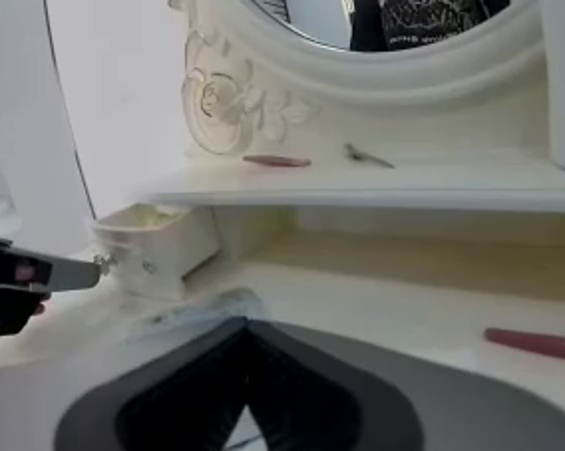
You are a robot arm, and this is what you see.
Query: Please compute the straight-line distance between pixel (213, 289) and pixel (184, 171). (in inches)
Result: 8.8 in
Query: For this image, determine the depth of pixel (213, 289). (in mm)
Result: 290 mm
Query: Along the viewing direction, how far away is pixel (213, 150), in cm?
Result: 41.4 cm
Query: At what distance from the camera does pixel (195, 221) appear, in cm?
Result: 29.8 cm
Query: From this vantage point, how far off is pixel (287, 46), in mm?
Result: 278 mm
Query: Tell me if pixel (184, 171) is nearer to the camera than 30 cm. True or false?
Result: False
